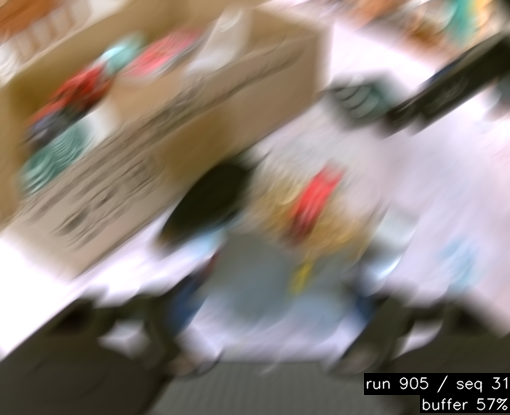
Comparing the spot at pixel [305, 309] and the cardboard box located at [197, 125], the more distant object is the cardboard box located at [197, 125].
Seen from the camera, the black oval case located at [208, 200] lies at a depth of 7 inches.
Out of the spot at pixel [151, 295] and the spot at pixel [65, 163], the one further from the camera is the spot at pixel [65, 163].
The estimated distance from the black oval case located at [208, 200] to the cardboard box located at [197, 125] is 2 inches.
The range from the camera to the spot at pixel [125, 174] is 6 inches.
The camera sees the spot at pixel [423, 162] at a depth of 8 inches.
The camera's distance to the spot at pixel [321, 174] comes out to 6 inches.
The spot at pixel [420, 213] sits 7 inches from the camera.
